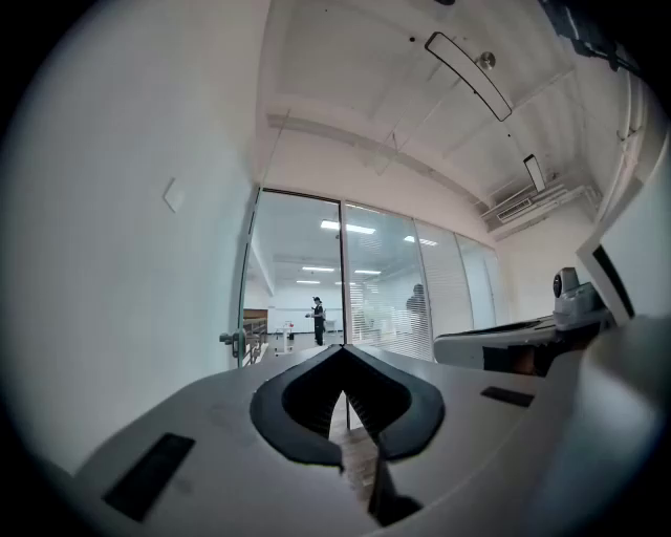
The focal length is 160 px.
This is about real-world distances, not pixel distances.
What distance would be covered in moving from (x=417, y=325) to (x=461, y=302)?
3.288ft

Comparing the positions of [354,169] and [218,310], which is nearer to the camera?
[218,310]

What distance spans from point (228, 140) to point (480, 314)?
3.67 meters

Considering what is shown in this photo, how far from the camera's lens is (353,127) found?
164.5 cm

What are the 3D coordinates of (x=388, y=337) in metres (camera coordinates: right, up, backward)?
(0.491, -0.687, -1.442)

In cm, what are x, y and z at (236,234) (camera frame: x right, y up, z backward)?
(-80.9, 26.3, -111.7)

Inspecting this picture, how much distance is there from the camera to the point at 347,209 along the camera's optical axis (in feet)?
5.57

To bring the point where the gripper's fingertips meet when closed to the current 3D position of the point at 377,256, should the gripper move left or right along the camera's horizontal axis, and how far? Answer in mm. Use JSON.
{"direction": "right", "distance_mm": 414}

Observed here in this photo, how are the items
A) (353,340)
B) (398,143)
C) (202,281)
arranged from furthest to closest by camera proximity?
1. (398,143)
2. (353,340)
3. (202,281)

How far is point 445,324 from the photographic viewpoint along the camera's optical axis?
1.72 metres

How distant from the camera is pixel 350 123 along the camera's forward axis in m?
1.59

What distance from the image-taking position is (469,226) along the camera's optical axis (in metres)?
2.69

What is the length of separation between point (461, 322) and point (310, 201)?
254.0 centimetres

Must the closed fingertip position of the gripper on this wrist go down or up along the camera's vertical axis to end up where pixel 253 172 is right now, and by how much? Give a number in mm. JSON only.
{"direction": "up", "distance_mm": 961}

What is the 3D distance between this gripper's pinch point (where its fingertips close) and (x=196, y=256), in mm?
803

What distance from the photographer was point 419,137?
1.79 metres

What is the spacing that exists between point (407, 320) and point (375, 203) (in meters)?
1.41

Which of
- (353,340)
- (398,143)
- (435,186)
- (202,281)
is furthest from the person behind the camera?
(435,186)

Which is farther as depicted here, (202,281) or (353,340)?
(353,340)

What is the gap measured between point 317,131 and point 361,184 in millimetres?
1069

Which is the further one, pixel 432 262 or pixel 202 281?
pixel 432 262

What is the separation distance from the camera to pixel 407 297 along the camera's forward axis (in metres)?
1.65

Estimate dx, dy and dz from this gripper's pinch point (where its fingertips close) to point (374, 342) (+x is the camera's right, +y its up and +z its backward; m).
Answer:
(0.333, -0.651, -1.271)

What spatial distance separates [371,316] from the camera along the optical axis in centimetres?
144.3

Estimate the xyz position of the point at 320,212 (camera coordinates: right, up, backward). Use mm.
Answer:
(-189, 577, -1599)

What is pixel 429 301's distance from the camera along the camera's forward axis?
1.73 metres

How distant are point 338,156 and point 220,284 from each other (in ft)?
6.68
